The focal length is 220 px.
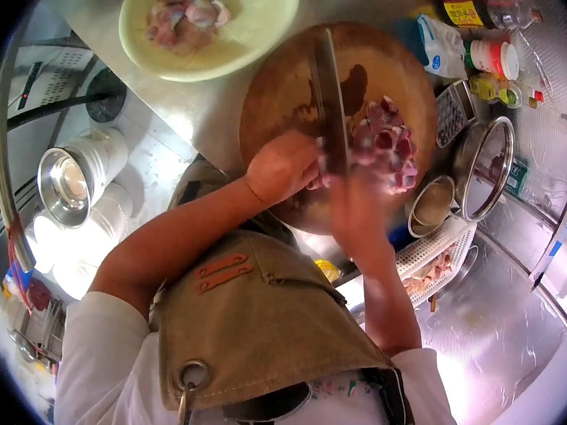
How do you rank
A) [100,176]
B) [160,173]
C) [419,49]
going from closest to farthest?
[419,49] → [100,176] → [160,173]

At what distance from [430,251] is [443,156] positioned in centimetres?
27.8

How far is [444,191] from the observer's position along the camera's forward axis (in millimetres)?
499

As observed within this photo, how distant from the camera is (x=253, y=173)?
0.295m

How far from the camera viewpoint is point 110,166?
28.99 inches

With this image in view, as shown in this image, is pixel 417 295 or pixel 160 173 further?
pixel 160 173

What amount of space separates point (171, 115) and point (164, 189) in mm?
978

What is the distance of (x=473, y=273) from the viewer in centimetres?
103.1

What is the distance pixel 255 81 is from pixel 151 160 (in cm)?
100.3

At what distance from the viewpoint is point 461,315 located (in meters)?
1.038

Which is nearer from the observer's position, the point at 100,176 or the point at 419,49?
the point at 419,49

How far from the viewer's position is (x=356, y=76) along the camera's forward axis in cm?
29.2

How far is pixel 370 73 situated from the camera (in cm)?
29.4

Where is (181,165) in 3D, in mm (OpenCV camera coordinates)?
(-559, -250, 1077)

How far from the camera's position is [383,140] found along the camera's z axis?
312mm

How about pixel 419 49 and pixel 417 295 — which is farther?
pixel 417 295

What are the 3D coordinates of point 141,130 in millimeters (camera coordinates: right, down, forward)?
(-722, -401, 870)

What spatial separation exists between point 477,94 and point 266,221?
69.6 centimetres

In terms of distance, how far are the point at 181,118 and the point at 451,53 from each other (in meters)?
0.631

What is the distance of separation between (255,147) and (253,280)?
209 mm

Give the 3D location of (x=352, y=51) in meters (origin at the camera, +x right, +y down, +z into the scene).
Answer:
(0.107, -0.260, 0.268)

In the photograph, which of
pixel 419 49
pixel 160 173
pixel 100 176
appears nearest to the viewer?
pixel 419 49

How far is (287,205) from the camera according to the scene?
0.391 metres
